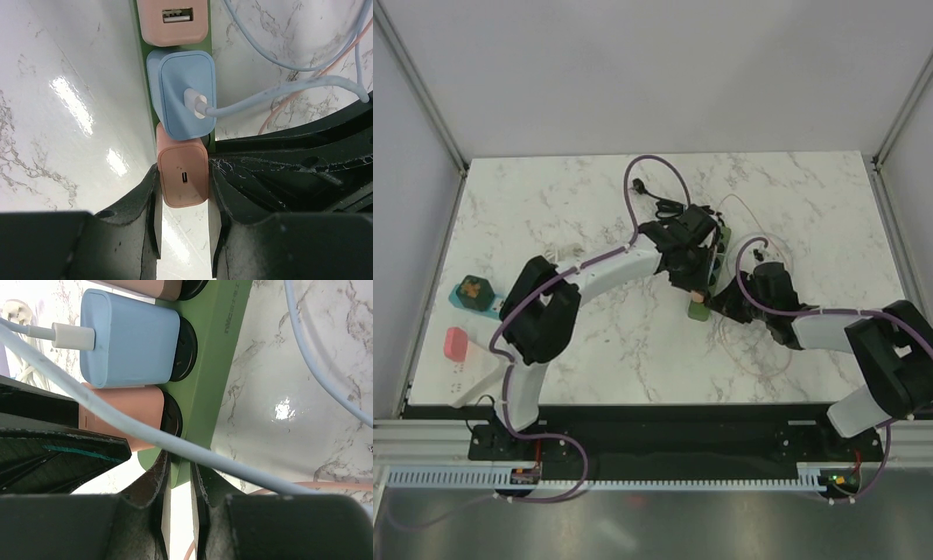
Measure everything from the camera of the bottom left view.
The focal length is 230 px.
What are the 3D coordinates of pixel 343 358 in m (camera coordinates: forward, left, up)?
(0.101, -0.071, 0.028)

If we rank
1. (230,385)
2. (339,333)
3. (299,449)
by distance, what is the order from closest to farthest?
(339,333), (299,449), (230,385)

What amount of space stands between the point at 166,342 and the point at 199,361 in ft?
0.063

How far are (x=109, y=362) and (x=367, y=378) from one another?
112 mm

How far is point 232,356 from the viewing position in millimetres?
135

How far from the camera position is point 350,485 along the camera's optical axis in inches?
4.26

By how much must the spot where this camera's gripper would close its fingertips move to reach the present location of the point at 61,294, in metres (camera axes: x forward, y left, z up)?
(0.142, 0.158, 0.184)

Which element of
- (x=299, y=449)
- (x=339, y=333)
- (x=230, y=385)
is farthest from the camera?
(x=230, y=385)

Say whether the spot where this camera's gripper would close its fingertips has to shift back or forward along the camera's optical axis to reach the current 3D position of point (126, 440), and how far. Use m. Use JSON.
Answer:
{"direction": "back", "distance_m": 0.023}

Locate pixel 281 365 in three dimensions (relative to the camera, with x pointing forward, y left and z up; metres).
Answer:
(0.120, -0.051, 0.029)

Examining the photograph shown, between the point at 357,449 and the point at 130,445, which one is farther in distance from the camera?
the point at 130,445

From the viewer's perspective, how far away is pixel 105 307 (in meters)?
0.094

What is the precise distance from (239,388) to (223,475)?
0.210 feet

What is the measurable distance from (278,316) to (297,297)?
1.1 centimetres

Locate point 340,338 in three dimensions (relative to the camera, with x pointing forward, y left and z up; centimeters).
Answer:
(10.1, -6.9, 3.7)

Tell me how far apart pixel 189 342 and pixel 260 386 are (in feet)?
0.156

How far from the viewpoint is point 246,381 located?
0.136 meters

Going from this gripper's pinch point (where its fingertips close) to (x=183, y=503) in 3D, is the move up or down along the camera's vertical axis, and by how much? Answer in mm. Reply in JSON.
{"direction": "down", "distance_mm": 51}

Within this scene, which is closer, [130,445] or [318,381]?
[318,381]

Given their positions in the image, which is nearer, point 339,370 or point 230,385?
point 339,370

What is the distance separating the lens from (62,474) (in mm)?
110

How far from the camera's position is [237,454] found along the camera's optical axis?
150 millimetres

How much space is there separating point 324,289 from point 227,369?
5.9cm

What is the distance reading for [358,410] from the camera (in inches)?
3.97

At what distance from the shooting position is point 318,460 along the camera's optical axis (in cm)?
11.6

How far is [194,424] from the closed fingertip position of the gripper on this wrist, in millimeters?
23

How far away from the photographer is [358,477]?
0.346 ft
